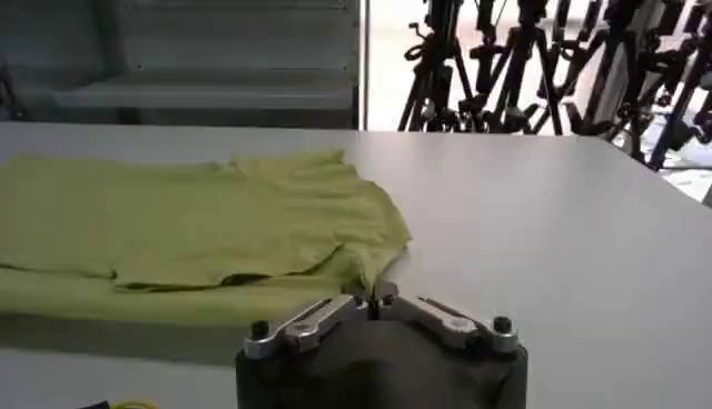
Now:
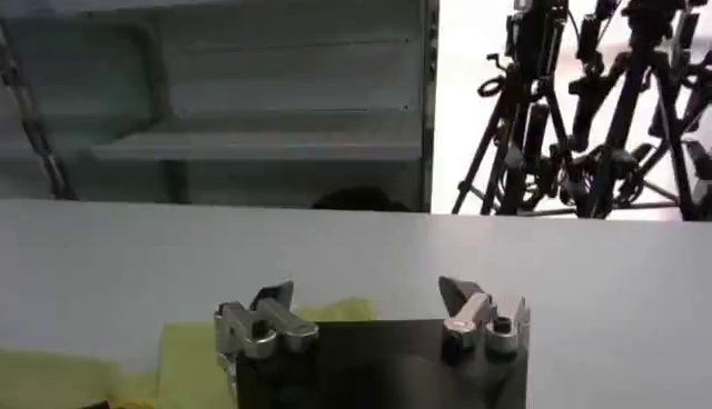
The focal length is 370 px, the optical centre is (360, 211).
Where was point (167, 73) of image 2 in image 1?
[120, 28]
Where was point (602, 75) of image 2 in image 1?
[494, 44]
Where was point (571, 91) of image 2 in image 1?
[471, 57]
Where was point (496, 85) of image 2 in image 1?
[419, 50]
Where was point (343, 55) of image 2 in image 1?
[288, 18]
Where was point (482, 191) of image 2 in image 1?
hidden
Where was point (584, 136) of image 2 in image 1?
[484, 95]
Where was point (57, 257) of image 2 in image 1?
[74, 153]
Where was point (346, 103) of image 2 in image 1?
[292, 63]
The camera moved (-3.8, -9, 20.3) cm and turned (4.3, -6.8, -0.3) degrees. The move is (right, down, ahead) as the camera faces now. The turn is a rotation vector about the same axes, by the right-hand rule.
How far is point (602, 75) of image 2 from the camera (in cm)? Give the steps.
Match in image 1: (494, 44)
Lens distortion: small
Without the rotation = (494, 44) rotated by (-4.3, 6.8, 0.3) degrees = (542, 70)
Parallax in x = 542 - 602 = -60 px
Pixels from centre = 542 - 360 = 182 px
Depth = (focal length * move right - pixels from centre * move ahead) / parallax = (370 * (-3.8) - 182 * 20.3) / (-60) = (-1406 - 3694.6) / (-60) = -5100.6 / (-60) = 85.0 cm
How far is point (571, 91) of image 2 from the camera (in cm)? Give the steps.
Match in image 1: (471, 57)
Lens distortion: small
Without the rotation = (471, 57) rotated by (-4.3, 6.8, 0.3) degrees = (518, 83)
Parallax in x = 518 - 571 = -53 px
Pixels from centre = 518 - 360 = 158 px
Depth = (focal length * move right - pixels from centre * move ahead) / parallax = (370 * (-3.8) - 158 * 20.3) / (-53) = (-1406 - 3207.4) / (-53) = -4613.4 / (-53) = 87.0 cm
